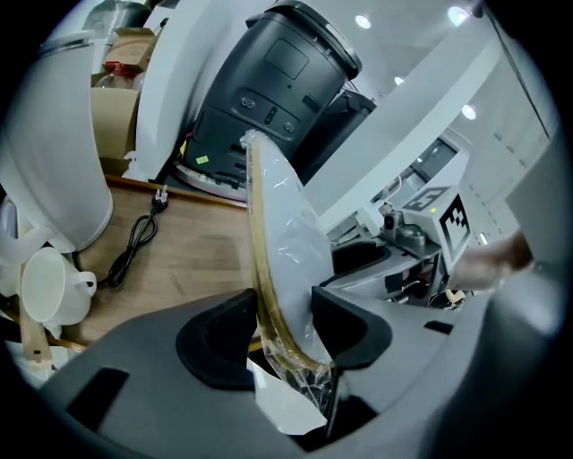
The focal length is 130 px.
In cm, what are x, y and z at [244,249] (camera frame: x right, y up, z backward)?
(-8.3, -4.9, -27.1)

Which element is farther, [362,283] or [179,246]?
[179,246]

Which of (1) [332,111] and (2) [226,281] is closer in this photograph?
(2) [226,281]

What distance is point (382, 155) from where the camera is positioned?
443 millimetres

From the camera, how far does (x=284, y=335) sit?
0.270ft

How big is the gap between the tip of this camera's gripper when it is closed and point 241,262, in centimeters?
17.1

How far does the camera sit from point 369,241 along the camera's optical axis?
168mm

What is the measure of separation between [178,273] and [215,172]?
2.086ft

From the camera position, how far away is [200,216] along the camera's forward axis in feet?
0.82

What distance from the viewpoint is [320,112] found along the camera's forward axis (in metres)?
0.57

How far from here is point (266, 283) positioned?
0.09 m

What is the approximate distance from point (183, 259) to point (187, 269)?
1.8cm

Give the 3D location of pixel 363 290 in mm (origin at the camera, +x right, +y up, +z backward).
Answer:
(64, -51, -93)

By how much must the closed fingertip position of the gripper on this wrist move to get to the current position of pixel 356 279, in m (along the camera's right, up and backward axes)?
(0.051, 0.009, 0.011)

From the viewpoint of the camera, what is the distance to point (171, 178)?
2.025ft

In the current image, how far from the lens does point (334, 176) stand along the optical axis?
632 mm

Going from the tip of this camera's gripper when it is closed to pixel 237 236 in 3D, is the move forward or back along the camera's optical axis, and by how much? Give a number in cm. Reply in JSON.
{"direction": "forward", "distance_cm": 16.8}

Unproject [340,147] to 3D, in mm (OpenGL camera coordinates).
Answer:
(292, 411, -616)

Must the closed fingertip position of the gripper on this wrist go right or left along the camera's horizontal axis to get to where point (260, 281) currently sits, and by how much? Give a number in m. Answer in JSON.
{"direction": "left", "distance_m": 0.025}

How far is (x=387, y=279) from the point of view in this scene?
0.09 m

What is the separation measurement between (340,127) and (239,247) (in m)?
0.99

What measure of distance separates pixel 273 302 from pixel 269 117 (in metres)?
0.70

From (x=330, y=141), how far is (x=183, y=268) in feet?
3.40

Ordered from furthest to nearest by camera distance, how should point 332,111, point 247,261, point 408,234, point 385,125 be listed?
point 332,111 → point 385,125 → point 247,261 → point 408,234

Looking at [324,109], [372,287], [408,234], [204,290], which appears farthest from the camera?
[324,109]

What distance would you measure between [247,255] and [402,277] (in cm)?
25.2

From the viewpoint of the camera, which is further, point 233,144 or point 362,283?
point 233,144
